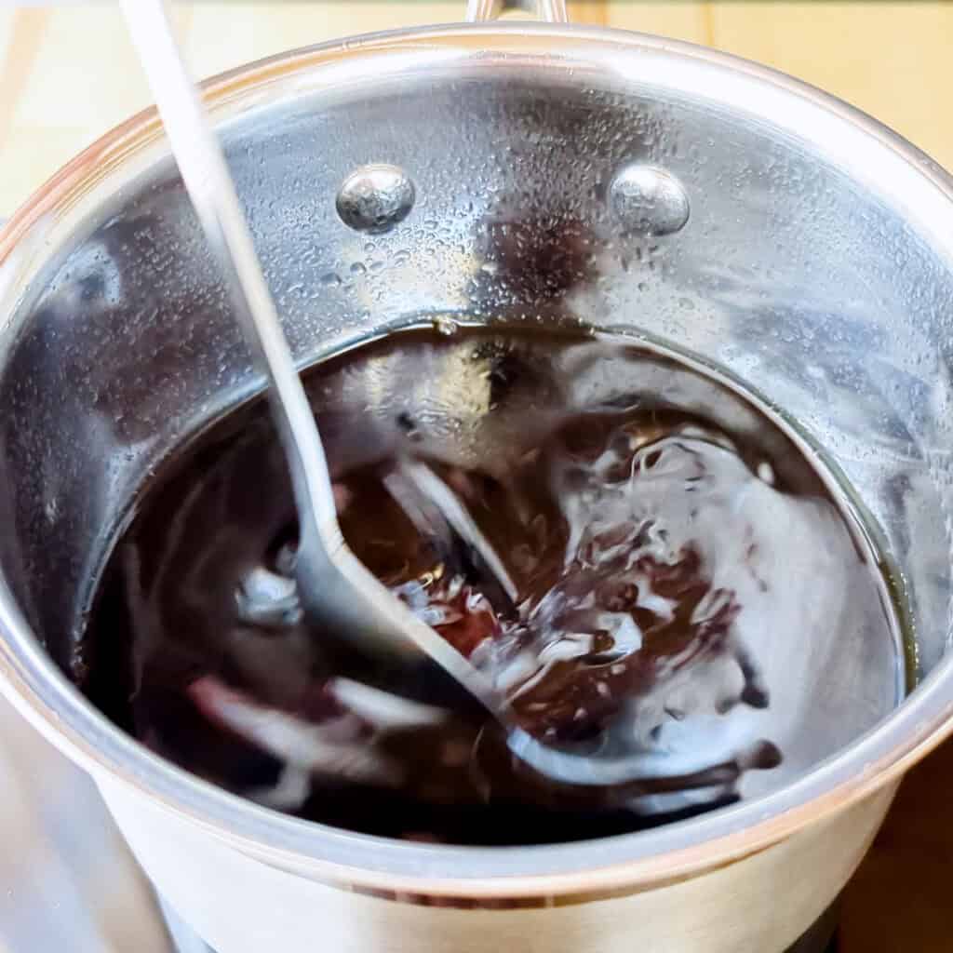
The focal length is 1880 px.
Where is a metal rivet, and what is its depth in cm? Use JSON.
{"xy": [648, 200], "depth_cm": 33.5}
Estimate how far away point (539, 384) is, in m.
0.346
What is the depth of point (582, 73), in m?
0.315
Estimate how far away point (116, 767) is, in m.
0.227
